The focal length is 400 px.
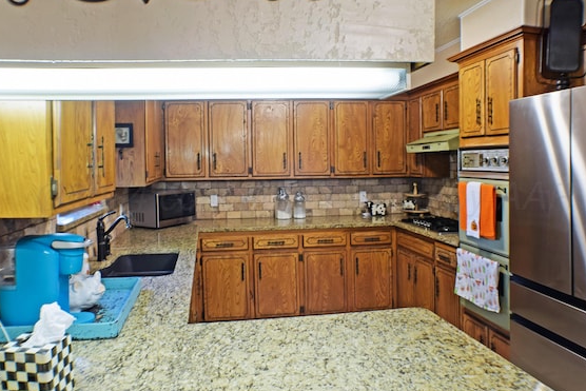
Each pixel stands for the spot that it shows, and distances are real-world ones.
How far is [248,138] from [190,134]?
585mm

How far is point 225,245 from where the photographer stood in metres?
3.77

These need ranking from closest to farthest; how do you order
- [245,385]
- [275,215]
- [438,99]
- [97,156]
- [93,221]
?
1. [245,385]
2. [97,156]
3. [93,221]
4. [438,99]
5. [275,215]

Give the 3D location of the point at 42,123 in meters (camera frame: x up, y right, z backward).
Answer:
(0.22, -0.77, -1.25)

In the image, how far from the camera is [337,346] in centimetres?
122

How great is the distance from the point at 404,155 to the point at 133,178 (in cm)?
270

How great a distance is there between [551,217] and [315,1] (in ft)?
6.35

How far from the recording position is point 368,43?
2.08 feet

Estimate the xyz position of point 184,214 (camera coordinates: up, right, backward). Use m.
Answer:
(-0.19, -1.09, -4.05)

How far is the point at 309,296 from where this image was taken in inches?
152

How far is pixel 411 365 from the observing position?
109 cm

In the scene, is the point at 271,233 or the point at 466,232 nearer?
the point at 466,232

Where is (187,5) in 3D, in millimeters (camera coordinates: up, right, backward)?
(293, -163, -624)

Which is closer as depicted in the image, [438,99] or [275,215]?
[438,99]

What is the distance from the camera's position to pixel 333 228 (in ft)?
12.7

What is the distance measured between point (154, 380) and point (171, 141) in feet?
10.8

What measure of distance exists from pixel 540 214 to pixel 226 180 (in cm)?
301

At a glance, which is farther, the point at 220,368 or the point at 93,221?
the point at 93,221

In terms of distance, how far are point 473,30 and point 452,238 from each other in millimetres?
1588

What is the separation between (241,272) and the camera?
12.4ft

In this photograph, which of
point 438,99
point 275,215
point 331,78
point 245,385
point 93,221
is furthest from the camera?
point 275,215

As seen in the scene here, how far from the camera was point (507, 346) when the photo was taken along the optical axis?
246 centimetres

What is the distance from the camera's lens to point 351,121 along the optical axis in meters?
4.21
